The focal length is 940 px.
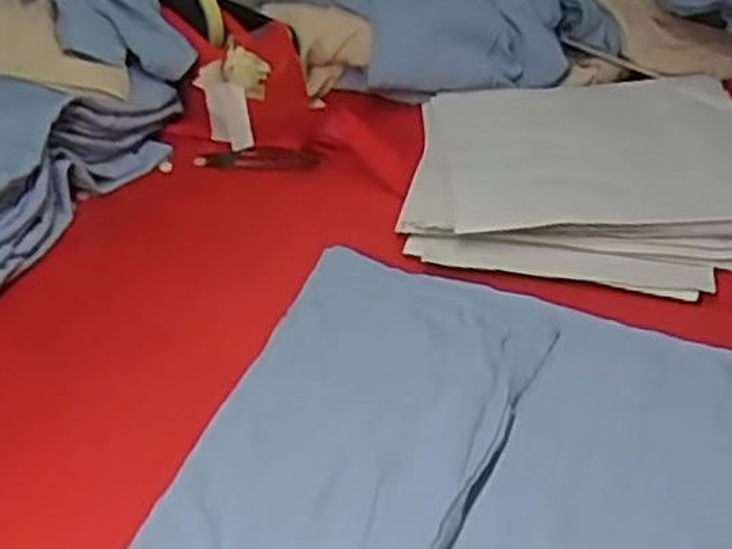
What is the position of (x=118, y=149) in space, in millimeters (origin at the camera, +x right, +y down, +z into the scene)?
(-208, -106, 796)

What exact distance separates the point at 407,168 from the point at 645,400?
277 mm

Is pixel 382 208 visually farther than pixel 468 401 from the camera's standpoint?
Yes

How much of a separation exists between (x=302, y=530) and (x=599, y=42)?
539 millimetres

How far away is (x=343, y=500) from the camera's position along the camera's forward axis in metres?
0.52

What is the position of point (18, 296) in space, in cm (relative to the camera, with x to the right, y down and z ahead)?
(-25.1, 1.5, 69.2)

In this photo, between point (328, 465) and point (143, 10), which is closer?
point (328, 465)

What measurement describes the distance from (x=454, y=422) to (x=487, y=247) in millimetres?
149

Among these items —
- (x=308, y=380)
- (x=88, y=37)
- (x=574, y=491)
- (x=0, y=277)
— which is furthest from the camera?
(x=88, y=37)

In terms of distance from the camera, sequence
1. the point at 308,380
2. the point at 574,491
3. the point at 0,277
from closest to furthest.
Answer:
the point at 574,491, the point at 308,380, the point at 0,277

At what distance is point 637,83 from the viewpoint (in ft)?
2.63

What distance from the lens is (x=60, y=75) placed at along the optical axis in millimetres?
806

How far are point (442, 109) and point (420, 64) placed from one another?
52 millimetres

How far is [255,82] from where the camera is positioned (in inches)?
31.74

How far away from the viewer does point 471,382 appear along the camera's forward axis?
1.882ft

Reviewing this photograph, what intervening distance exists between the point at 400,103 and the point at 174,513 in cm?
44.2

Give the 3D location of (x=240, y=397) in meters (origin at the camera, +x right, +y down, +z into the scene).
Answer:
(-0.074, 0.073, 0.568)

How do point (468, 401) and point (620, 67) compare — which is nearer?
point (468, 401)

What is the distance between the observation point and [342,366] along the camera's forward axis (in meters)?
0.59

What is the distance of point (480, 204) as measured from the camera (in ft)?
2.21

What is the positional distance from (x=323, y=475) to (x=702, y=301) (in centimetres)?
27.3

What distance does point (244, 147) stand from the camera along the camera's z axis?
81.9 centimetres

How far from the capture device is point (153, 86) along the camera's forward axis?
83.2cm
